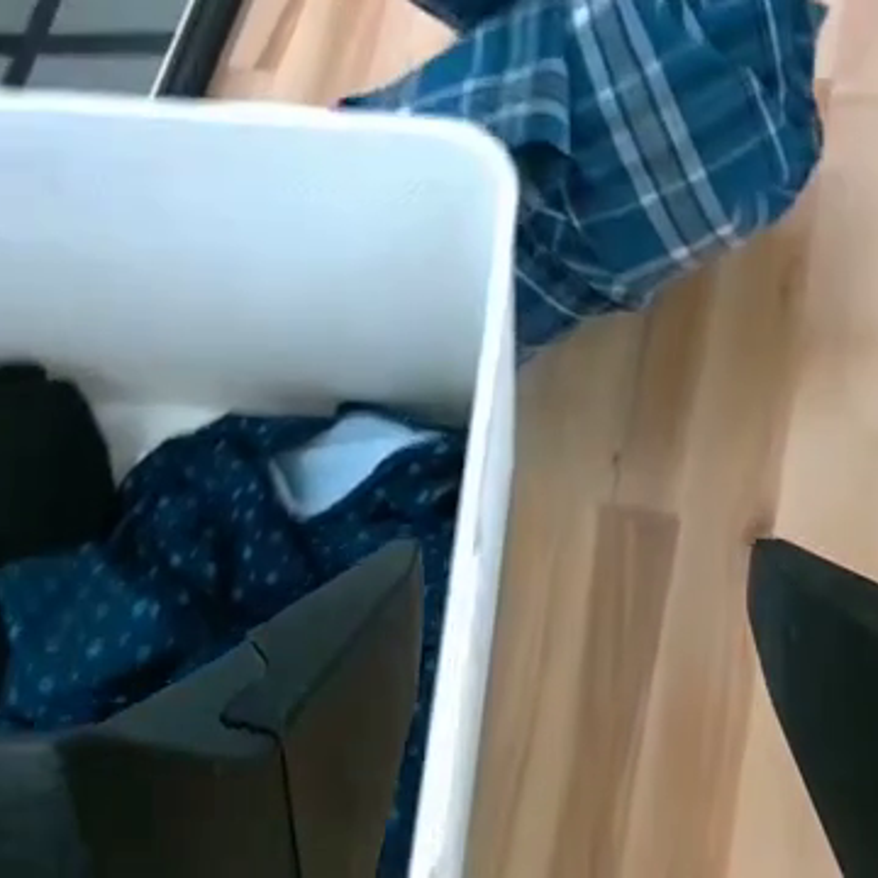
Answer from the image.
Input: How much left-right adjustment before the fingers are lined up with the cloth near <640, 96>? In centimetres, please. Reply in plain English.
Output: The lateral move that lines the hand up with the cloth near <640, 96> is 3.7 centimeters right.
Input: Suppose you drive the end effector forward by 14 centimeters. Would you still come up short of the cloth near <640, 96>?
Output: Yep
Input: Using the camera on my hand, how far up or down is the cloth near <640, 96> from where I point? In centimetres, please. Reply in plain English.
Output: The gripper-frame vertical offset from the gripper line to the cloth near <640, 96> comes out to 7.8 centimeters up.
